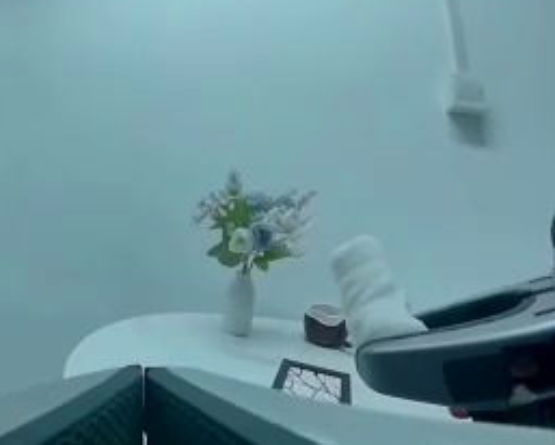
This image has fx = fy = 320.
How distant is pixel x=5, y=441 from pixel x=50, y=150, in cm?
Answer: Estimated: 108.6 cm.
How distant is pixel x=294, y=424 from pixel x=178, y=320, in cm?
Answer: Estimated: 64.6 cm.
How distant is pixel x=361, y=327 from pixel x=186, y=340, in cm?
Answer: Estimated: 46.9 cm.
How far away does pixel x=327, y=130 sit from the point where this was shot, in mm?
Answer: 827 mm or so.
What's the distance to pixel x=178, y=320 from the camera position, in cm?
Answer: 66.6 cm from the camera.
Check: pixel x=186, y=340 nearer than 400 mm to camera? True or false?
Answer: False
